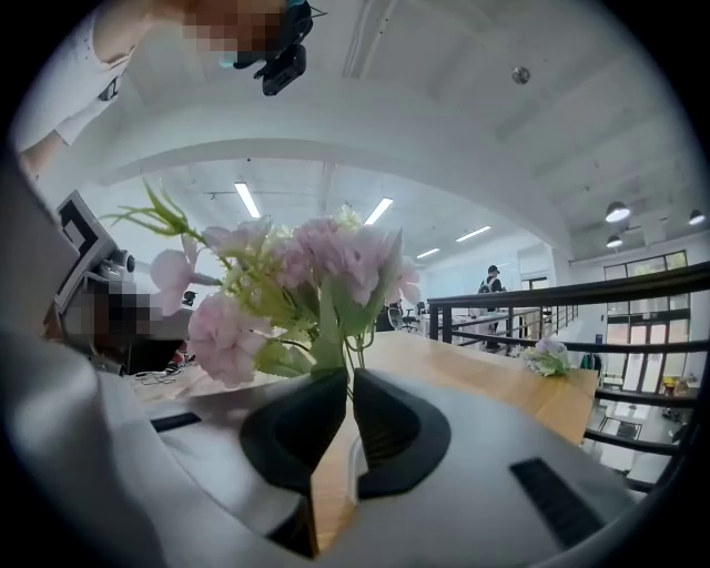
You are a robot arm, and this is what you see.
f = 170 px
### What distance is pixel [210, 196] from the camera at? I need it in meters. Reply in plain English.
Measured from the camera, pixel [210, 196] is 2.622 meters away.

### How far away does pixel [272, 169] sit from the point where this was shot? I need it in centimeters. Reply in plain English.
Along the camera's viewing axis, pixel [272, 169] is 230.6 centimeters out.

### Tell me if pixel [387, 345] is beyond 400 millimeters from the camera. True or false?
true

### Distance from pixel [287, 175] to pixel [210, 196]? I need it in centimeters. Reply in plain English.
A string stretched from pixel [210, 196] to pixel [287, 175] would measure 185.1 centimeters.

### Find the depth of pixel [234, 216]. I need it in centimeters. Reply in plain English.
Pixel [234, 216] sits 355.3 centimeters from the camera.

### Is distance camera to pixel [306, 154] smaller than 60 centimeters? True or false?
false

